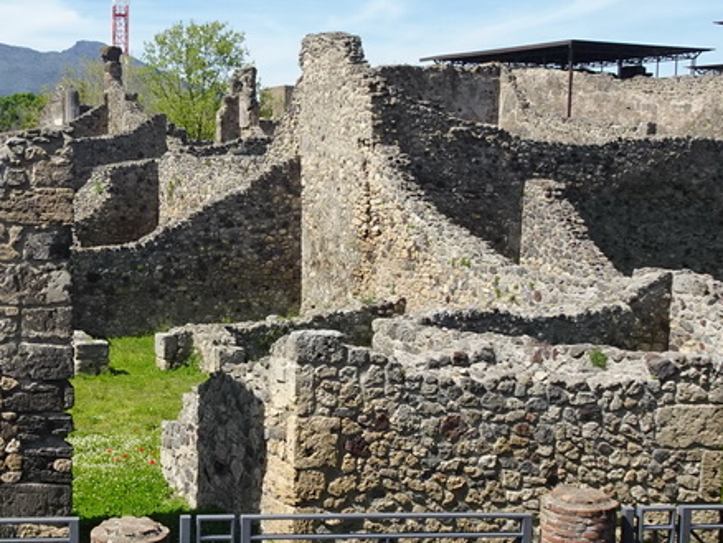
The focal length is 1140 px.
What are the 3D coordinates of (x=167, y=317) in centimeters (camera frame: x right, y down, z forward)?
(-390, 93, 2270)

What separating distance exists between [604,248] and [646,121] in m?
20.2

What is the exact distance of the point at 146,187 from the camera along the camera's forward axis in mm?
29172

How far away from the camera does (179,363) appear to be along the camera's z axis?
19.3 meters

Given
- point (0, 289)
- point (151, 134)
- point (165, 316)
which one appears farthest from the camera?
point (151, 134)

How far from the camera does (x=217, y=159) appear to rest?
27.1 metres

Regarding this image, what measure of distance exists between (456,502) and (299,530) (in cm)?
142

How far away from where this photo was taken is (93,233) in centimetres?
2797

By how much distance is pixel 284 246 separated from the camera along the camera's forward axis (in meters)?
24.0

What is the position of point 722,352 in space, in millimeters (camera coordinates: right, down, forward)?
(4817, 1113, 16404)

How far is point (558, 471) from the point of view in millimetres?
10474

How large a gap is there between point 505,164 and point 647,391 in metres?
13.0

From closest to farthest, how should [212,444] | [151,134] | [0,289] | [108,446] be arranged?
[0,289] < [212,444] < [108,446] < [151,134]

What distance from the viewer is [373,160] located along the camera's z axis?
2106cm

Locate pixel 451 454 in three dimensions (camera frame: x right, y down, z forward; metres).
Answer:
(0.77, 1.62, 10.27)

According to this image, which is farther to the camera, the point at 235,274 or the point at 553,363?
the point at 235,274

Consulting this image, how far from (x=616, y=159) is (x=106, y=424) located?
45.1 feet

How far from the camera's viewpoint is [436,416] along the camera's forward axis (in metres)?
10.2

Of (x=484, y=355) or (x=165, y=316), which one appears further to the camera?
(x=165, y=316)

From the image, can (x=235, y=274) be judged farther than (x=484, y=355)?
Yes

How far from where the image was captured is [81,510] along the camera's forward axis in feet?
37.5

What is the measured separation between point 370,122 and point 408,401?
11.7 meters

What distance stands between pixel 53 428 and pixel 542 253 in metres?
13.8
